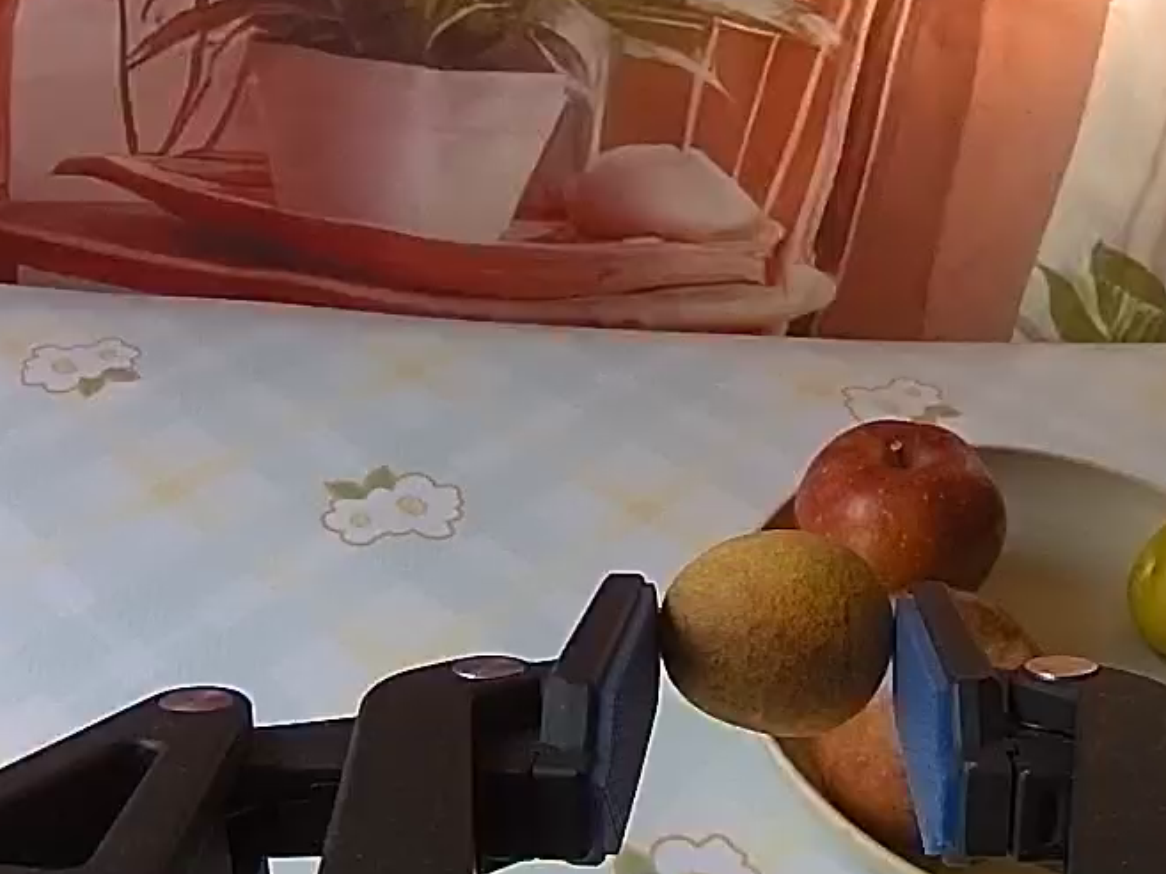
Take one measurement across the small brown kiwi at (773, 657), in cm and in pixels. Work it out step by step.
Physical span ≈ 2.3 cm
Edge pixels: (766, 731), (786, 530)
Apparent span = sqrt((786 - 766)^2 + (731 - 530)^2) = 202 px
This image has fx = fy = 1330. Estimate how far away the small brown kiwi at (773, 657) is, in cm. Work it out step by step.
Distance = focal length * physical span / apparent span = 1330 * 2.3 / 202 = 15.1 cm
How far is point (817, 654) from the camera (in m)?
0.14
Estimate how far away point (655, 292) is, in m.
0.64
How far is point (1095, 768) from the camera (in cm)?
8.7
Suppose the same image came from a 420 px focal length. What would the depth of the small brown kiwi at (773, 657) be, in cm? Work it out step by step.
Distance = focal length * physical span / apparent span = 420 * 2.3 / 202 = 4.8 cm
